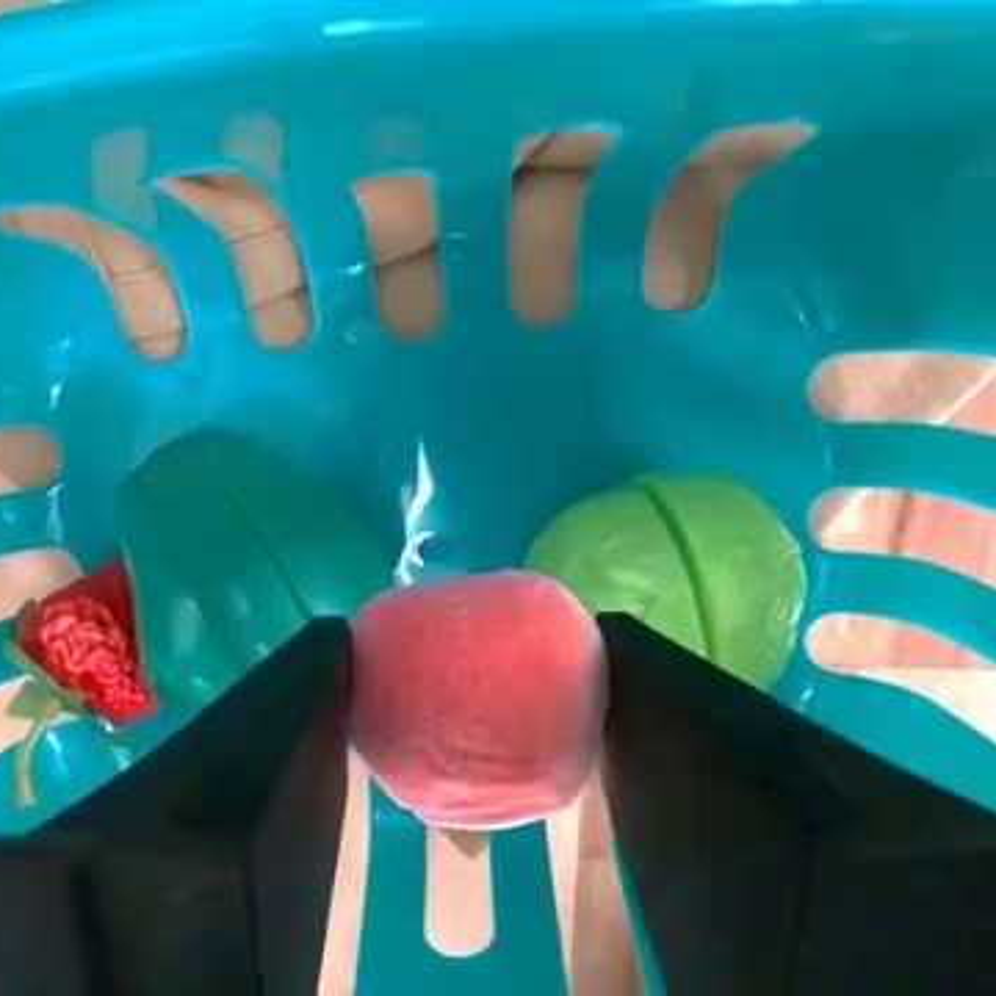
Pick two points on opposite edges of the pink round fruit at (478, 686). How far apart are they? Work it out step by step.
Actual span: about 2.8 cm
Endpoints: (478, 576), (478, 828)
Apparent span = 828 - 576 = 252 px
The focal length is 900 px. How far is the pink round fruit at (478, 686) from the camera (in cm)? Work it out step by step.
Depth = focal length * actual span / apparent span = 900 * 2.8 / 252 = 10.0 cm
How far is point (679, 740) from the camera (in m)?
0.077
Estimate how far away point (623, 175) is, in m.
0.145
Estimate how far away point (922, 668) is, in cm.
18.9
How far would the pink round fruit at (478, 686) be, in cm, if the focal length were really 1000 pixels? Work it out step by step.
Depth = focal length * actual span / apparent span = 1000 * 2.8 / 252 = 11.1 cm
